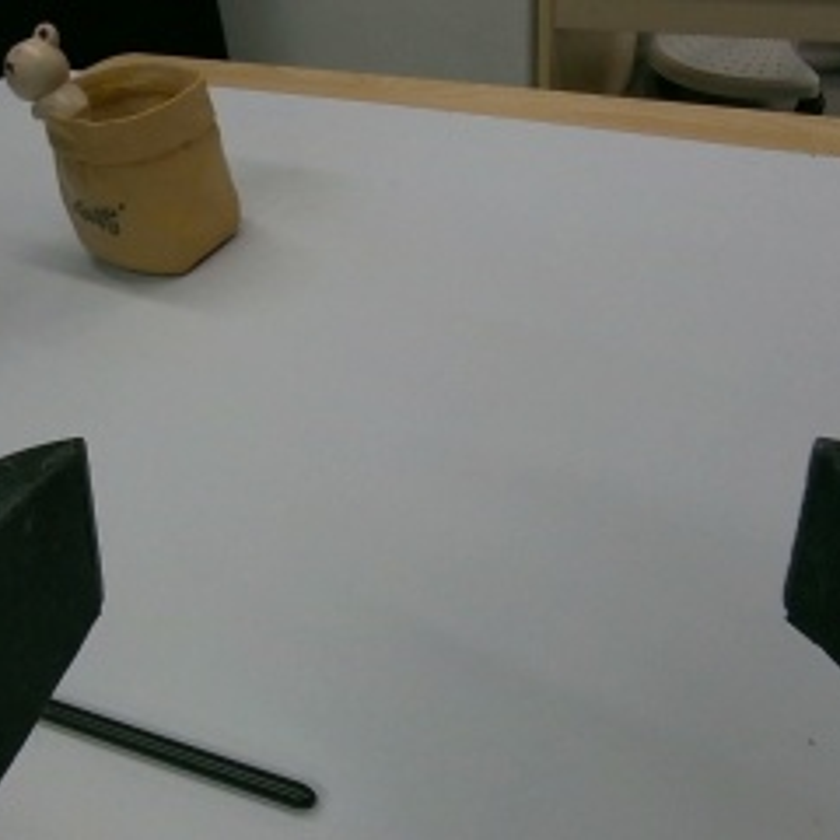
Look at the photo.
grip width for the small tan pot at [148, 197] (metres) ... 0.08
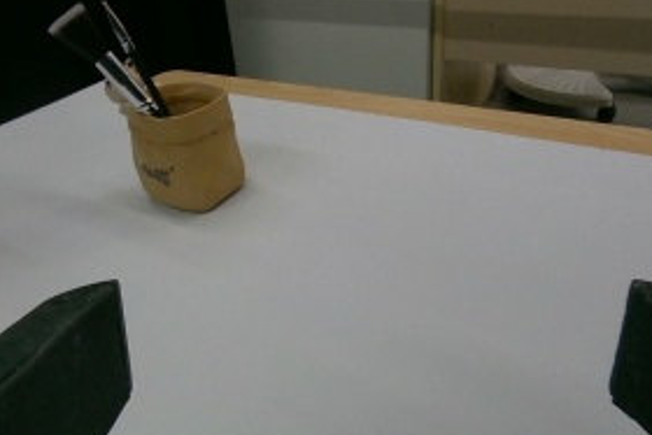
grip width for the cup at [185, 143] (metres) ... 0.08
